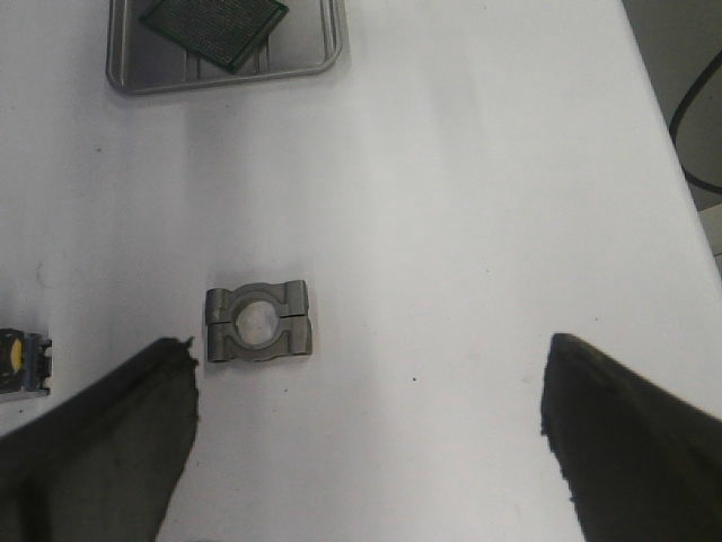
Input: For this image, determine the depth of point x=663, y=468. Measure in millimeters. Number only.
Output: 71
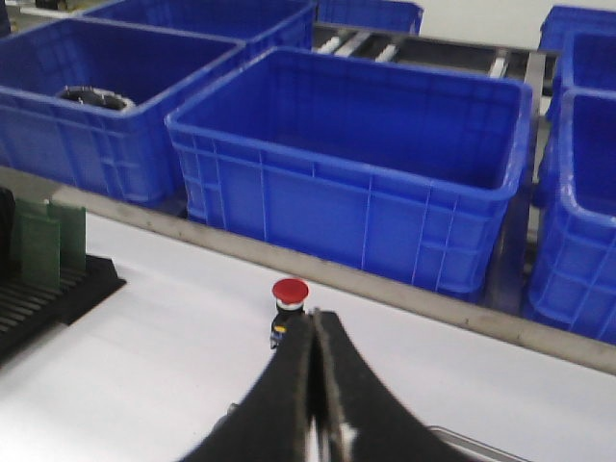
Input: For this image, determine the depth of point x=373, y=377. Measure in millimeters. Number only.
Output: 84
